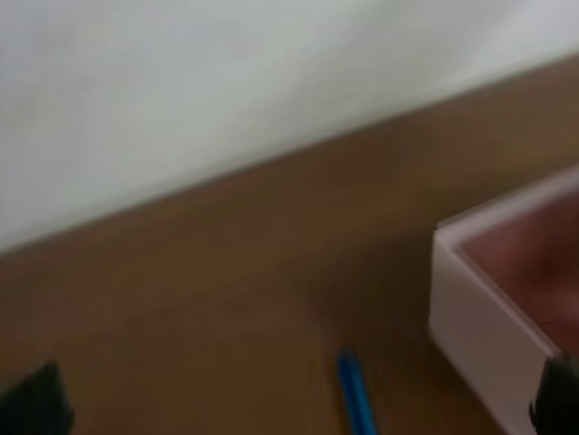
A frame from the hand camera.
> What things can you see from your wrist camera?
a brown surface, a white wall, a pale open box, a thin blue pen-like object, dark gripper tips
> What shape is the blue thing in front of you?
It is long, thin and straight, like a stick.
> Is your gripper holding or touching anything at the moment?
No, my gripper isn't holding or touching anything.
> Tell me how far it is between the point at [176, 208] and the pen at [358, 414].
around 271 millimeters
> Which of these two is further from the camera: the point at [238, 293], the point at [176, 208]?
the point at [176, 208]
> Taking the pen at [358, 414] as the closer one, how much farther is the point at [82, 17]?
around 99 millimeters
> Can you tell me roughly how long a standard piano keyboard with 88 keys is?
about 1.2 metres
